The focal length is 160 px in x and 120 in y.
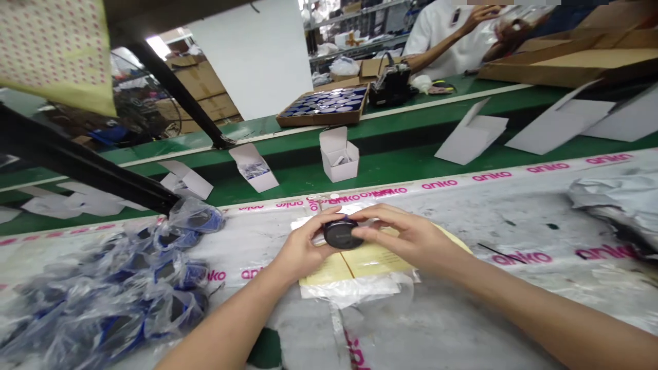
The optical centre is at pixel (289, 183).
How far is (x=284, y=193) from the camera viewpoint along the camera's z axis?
41.7cm

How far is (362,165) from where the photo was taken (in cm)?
43.1

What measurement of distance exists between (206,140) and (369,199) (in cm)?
84.7

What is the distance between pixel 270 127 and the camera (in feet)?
2.437

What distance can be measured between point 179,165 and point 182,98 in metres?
0.320

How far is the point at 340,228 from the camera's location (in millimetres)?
240

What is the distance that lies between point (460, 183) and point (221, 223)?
502 millimetres

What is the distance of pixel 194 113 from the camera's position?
55.6cm

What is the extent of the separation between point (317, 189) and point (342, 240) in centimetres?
18.9

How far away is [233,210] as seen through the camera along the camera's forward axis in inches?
15.37

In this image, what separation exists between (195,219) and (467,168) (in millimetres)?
599

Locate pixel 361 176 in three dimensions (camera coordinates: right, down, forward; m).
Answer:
(0.183, -0.023, 0.411)

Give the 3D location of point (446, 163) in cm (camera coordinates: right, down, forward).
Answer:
(37.1, -6.1, 37.9)

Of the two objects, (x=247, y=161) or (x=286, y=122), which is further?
(x=286, y=122)

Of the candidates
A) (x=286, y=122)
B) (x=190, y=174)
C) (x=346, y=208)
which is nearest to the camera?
(x=346, y=208)

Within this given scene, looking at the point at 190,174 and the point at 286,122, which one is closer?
the point at 190,174

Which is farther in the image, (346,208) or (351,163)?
(351,163)

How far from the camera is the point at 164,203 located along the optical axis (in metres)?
0.339

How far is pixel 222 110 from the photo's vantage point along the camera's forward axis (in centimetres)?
176.6

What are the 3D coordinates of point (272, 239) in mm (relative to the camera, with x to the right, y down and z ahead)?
(-33, 146, 313)

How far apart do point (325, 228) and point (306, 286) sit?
12.1 centimetres

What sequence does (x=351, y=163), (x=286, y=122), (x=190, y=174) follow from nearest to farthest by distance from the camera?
(x=351, y=163), (x=190, y=174), (x=286, y=122)

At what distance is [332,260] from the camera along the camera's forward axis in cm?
25.8
